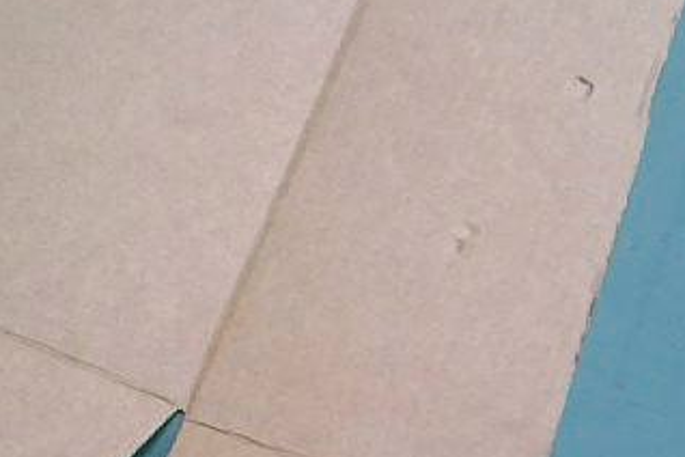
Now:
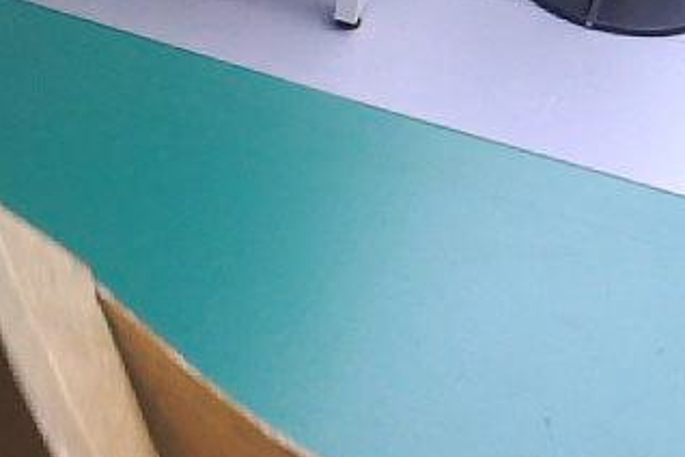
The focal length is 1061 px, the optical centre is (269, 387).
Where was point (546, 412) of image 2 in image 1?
out of view
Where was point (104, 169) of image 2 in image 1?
out of view
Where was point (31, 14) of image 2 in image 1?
out of view
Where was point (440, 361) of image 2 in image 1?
out of view
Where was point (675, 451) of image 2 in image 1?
out of view
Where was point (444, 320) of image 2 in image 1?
out of view
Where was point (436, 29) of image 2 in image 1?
out of view
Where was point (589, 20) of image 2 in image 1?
out of view
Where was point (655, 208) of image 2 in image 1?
out of view
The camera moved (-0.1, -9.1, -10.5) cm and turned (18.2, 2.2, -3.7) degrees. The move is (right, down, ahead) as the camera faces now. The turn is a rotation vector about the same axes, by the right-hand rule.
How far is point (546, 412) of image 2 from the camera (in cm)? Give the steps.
Match in image 1: out of view, so can't triangulate
Depth by eye ≈ 55.3 cm
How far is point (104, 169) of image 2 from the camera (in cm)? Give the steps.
Match in image 1: out of view, so can't triangulate
Depth by eye ≈ 66.4 cm
